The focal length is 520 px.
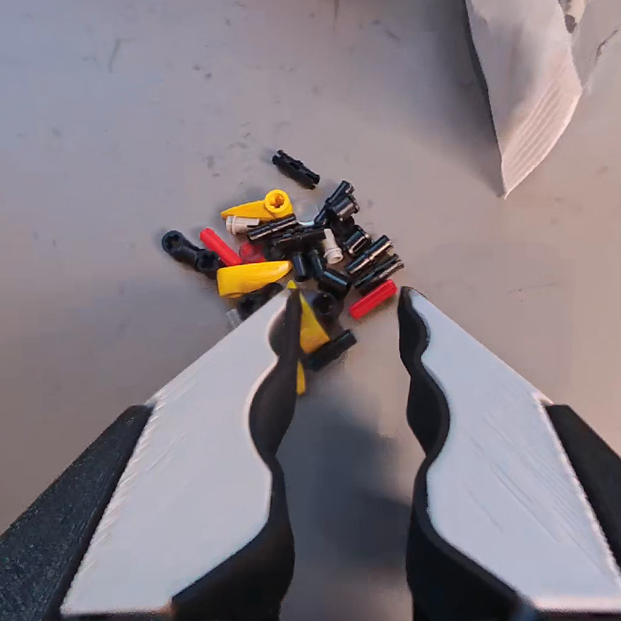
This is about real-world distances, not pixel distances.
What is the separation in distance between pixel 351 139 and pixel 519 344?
0.084 meters

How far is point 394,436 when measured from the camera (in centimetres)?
14.9

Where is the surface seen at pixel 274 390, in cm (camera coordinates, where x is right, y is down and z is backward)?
(-0.6, 1.6, -10.1)

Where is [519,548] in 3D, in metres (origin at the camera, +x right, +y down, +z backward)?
(0.028, 0.032, -0.065)

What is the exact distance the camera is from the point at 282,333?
0.117 m

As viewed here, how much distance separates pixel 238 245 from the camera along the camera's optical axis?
0.171 m

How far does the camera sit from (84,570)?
0.067 m

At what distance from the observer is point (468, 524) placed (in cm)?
6.9

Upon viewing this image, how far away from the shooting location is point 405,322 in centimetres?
12.7

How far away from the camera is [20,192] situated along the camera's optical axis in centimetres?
18.8

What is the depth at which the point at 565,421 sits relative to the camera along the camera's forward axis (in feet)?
0.281

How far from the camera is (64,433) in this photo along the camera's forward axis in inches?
6.53

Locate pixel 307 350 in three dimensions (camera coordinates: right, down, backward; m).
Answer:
(0.000, 0.013, -0.155)
